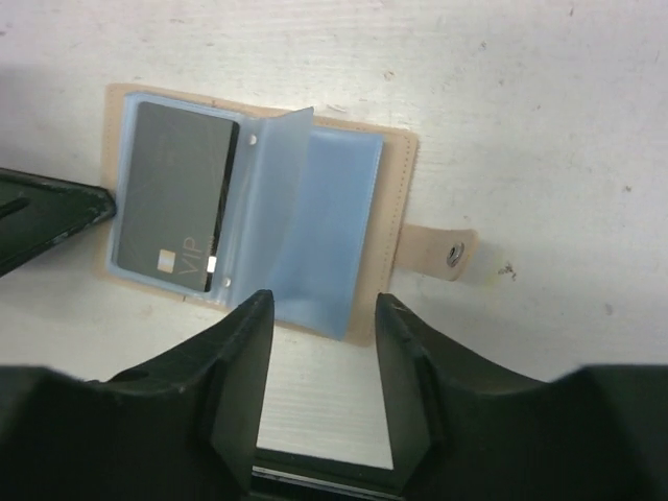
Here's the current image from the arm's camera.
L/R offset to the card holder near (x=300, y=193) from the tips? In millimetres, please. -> Looks like 12 millimetres left.
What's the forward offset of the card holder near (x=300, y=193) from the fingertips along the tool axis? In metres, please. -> Looks like 0.067 metres.
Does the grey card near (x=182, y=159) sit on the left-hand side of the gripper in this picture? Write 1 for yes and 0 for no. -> 1
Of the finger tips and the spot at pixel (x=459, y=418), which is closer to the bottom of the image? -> The spot at pixel (x=459, y=418) is closer to the bottom edge than the finger tips.
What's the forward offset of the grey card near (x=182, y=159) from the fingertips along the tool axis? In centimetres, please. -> 8.5 centimetres from the fingertips.
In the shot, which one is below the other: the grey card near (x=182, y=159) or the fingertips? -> The fingertips appear below the grey card near (x=182, y=159) in the shot.
